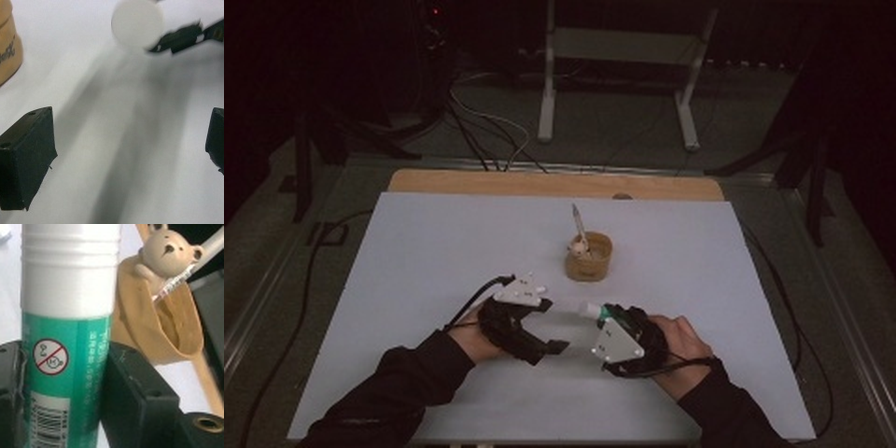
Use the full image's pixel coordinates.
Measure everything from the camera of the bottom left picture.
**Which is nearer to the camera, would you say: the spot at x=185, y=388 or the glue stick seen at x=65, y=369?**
The glue stick seen at x=65, y=369.

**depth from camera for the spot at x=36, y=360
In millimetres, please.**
About 88 mm.

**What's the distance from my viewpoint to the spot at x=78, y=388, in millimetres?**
About 91 mm.

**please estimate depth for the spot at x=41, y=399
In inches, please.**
About 3.6 in.

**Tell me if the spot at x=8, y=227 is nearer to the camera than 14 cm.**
Nope.

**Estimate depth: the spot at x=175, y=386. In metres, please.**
About 0.379 m.

